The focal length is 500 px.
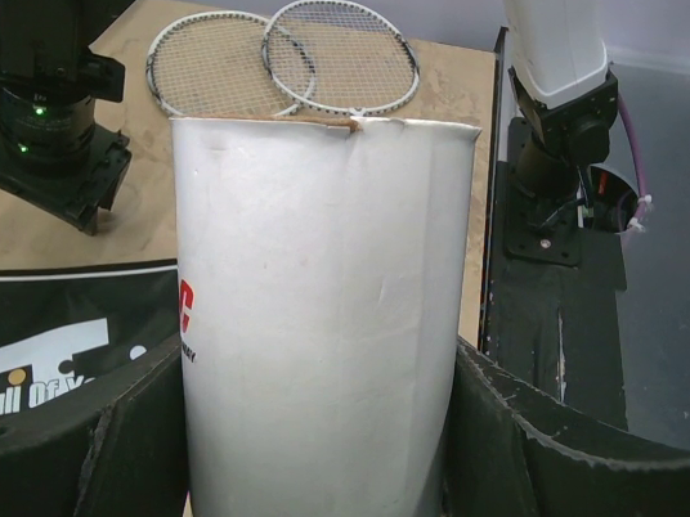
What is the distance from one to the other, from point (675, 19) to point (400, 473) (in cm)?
75.8

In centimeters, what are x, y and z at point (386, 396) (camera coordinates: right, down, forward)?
(0.7, 2.5, 8.9)

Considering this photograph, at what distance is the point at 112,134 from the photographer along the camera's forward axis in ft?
1.30

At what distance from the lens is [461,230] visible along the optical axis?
9.4 centimetres

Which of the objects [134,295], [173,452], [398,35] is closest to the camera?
[173,452]

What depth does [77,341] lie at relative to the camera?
389 mm

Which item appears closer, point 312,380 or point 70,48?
point 312,380

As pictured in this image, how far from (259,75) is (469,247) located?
33.7 cm

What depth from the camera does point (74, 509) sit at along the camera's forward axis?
0.07 m

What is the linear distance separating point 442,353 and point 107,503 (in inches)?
2.50

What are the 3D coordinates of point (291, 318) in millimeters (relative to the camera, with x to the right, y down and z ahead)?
(-9, 10, 83)

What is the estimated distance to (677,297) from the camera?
1.474 feet

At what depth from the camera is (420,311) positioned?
8.9cm

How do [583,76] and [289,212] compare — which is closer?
[289,212]

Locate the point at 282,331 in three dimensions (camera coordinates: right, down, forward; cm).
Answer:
(-1.0, 1.2, 8.3)

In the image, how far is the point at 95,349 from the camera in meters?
0.39

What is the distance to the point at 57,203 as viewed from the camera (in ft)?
1.22

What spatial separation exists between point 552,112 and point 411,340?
1.184 feet

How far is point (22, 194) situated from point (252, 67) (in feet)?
1.12

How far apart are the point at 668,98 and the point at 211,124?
0.70m

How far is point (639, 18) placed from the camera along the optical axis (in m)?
0.64

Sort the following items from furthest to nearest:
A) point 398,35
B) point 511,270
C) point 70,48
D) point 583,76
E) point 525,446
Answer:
point 398,35 > point 511,270 > point 583,76 > point 70,48 > point 525,446

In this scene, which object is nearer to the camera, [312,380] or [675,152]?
[312,380]
